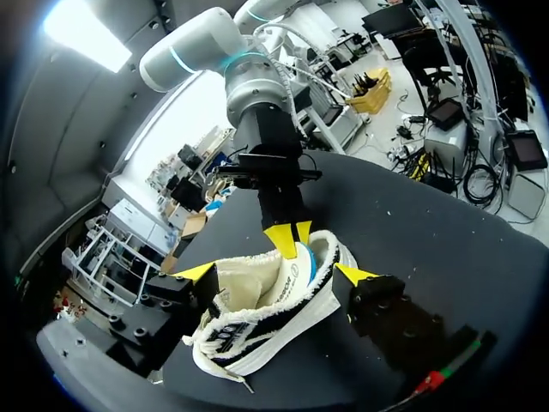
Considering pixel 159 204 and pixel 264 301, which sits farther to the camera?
pixel 159 204

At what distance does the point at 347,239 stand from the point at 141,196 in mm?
5159

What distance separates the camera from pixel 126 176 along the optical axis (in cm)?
379.5

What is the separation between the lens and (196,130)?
3996 millimetres

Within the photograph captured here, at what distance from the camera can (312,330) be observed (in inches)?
6.04

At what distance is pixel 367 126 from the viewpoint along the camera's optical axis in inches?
64.11

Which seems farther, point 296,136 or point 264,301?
point 296,136

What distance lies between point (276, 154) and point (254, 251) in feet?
0.637

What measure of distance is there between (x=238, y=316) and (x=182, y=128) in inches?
190.92

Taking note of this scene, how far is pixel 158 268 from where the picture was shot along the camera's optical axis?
285.7 centimetres

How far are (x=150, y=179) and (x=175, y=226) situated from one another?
1.735m

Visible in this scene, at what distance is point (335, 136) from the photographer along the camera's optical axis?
154.4 centimetres

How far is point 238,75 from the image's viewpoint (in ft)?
0.687

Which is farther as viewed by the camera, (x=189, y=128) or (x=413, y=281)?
(x=189, y=128)

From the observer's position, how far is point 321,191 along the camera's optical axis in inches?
11.51

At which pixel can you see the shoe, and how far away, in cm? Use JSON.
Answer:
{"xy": [256, 297], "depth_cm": 18.1}

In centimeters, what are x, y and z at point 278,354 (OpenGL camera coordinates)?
(0.2, -17.7, -15.4)

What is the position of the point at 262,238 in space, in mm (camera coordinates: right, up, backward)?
(-24, -67, -327)
